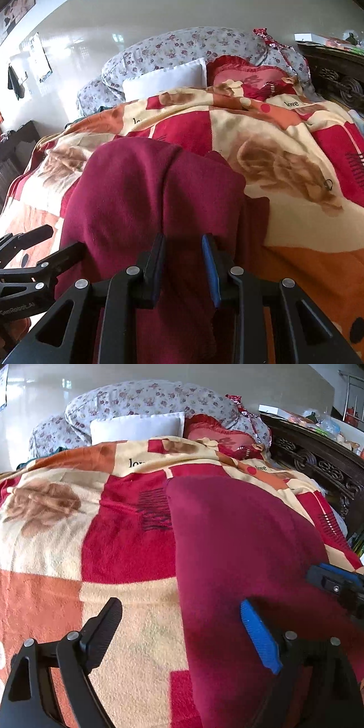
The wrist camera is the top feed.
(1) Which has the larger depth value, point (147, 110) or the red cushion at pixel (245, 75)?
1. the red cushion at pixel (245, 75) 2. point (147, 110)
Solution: 1. the red cushion at pixel (245, 75)
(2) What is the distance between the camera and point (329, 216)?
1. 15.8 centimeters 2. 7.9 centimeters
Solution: 1. 15.8 centimeters
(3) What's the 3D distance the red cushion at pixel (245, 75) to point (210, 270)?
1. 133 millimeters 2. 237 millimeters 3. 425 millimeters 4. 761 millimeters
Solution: 4. 761 millimeters
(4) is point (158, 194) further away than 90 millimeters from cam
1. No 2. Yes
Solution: 2. Yes
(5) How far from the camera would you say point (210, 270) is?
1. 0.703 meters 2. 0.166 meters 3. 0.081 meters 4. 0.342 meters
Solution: 3. 0.081 meters
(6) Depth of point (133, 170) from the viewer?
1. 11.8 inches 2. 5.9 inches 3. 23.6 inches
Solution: 2. 5.9 inches
